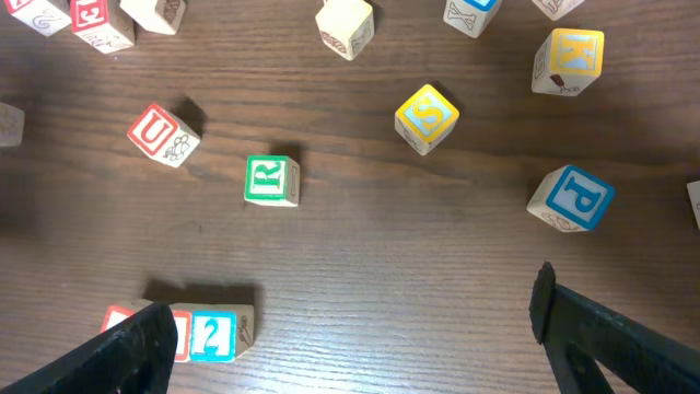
1. Would the cube located at (273, 173) have to move rightward in the image to sit directly above or below the yellow block located at (427, 113)?
Yes
2. If the cube located at (273, 173) slid steadily rightward across the picture while the yellow block located at (427, 113) stayed put, would their side-to-side gap shrink at first?
Yes
